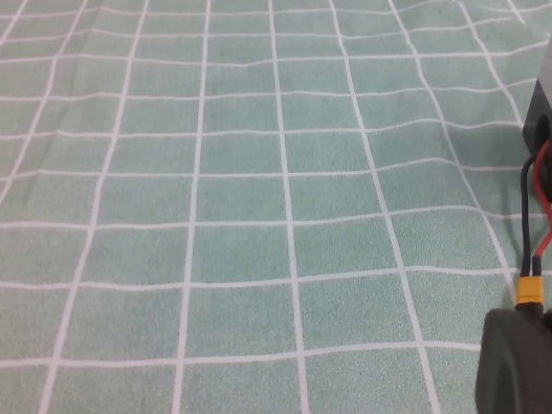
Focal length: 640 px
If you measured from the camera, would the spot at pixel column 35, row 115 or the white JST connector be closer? I can't see the white JST connector here.
